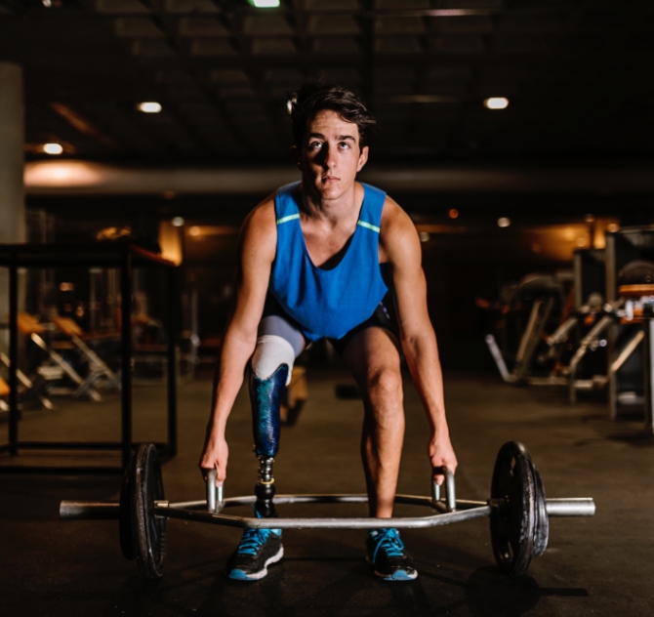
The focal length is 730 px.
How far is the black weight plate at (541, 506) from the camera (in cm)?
160.5
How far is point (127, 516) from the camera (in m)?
1.645
